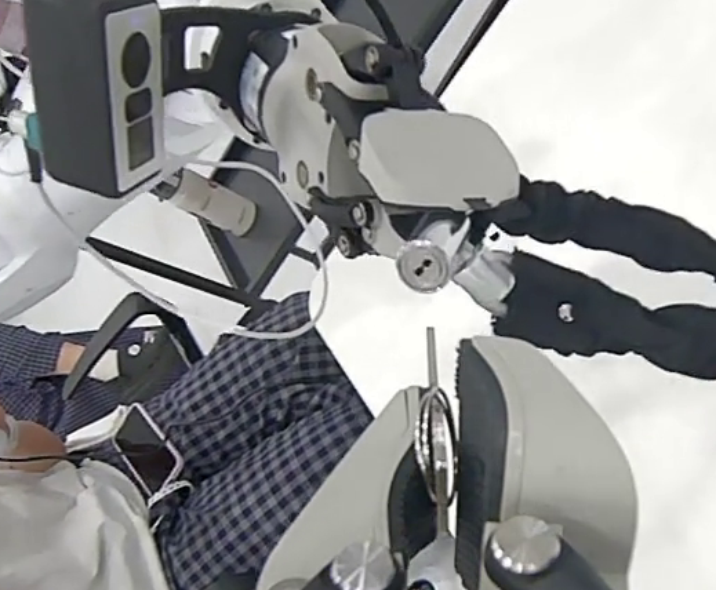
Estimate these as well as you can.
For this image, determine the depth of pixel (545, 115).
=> 61.8 centimetres
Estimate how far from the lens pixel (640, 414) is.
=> 46.1 centimetres
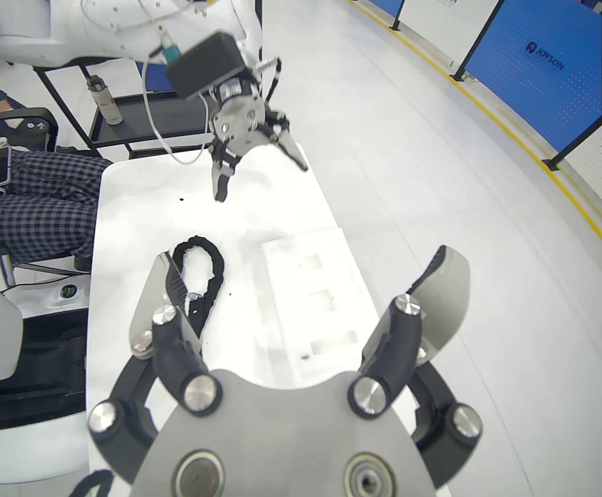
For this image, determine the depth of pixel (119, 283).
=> 47.9 centimetres
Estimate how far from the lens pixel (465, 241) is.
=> 136.2 centimetres
